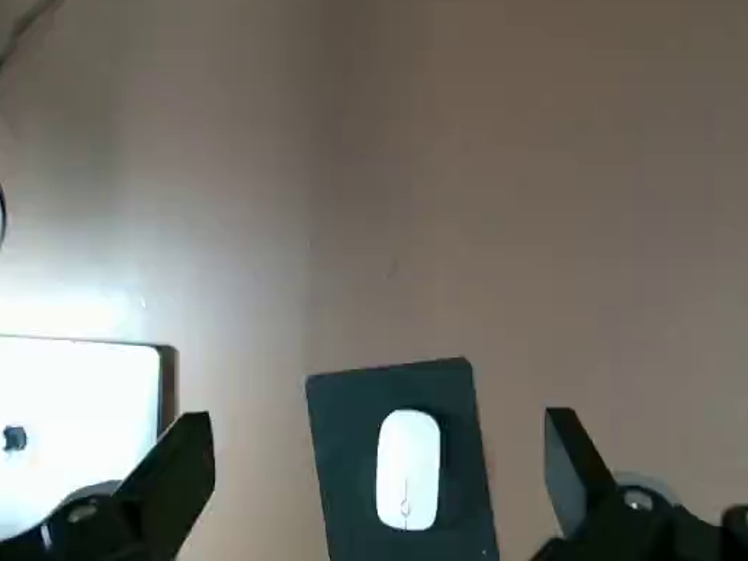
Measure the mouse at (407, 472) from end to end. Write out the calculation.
True size ≈ 11.3 cm
Opposite edges: (405, 530), (411, 410)
Size in pixels = √((411 - 405)² + (530 - 410)²) = 120 px
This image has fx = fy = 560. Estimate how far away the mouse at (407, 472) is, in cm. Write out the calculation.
Depth = focal length · true size / size in pixels = 560 · 11.3 / 120 = 52.7 cm
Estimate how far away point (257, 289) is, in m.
0.561
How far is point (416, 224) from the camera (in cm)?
54.4
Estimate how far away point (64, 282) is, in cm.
58.4
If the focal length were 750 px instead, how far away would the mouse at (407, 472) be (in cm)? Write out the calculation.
Depth = focal length · true size / size in pixels = 750 · 11.3 / 120 = 70.6 cm
